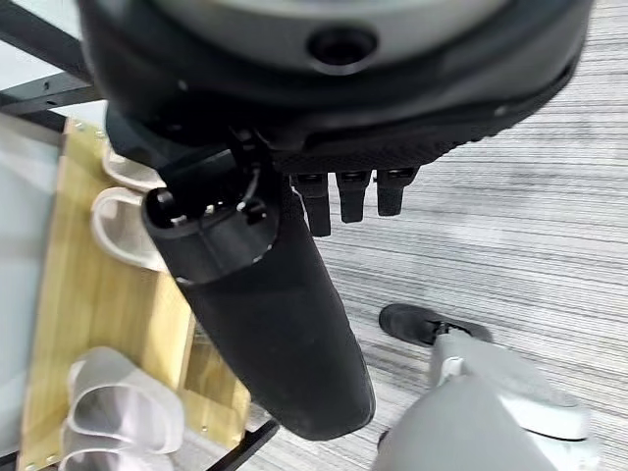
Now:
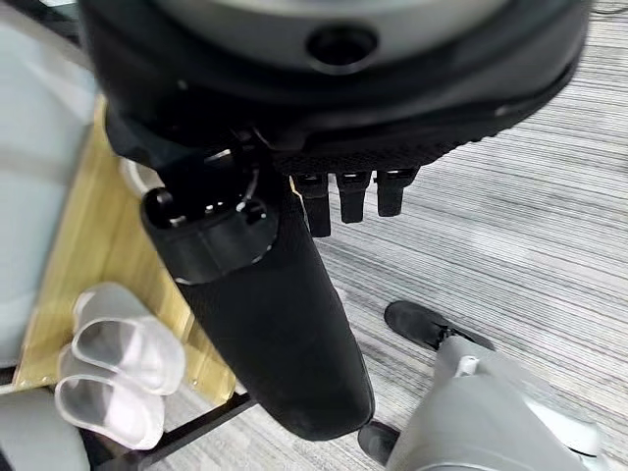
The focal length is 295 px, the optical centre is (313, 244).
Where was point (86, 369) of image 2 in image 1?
[88, 441]
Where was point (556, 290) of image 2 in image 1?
[538, 265]
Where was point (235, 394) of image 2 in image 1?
[247, 433]
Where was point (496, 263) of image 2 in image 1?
[473, 250]
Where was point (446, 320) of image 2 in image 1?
[439, 315]
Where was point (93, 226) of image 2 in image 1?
[72, 294]
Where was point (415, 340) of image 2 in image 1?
[411, 340]
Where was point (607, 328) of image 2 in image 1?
[593, 291]
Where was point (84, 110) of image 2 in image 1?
[45, 183]
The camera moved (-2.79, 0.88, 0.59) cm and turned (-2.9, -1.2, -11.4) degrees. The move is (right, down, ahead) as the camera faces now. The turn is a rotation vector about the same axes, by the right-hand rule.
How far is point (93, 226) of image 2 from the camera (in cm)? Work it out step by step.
Match in image 1: (72, 294)
Lens distortion: small
Corrected for the turn = (72, 294) rotated by (2.9, 1.2, 11.4) degrees = (79, 231)
Parallax in x = 79 - 93 = -14 px
Pixels from centre = 79 - 313 = -234 px
Depth = (focal length * move right - pixels from centre * move ahead) / parallax = (295 * (-2.79) - (-234) * 0.59) / (-14) = (-823.05 - (-138.06)) / (-14) = -684.99 / (-14) = 48.9 cm
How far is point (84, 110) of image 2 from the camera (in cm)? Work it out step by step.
Match in image 1: (45, 183)
Lens distortion: small
Corrected for the turn = (45, 183) rotated by (2.9, 1.2, 11.4) degrees = (70, 117)
Parallax in x = 70 - 84 = -14 px
Pixels from centre = 70 - 313 = -243 px
Depth = (focal length * move right - pixels from centre * move ahead) / parallax = (295 * (-2.79) - (-243) * 0.59) / (-14) = (-823.05 - (-143.37)) / (-14) = -679.68 / (-14) = 48.5 cm
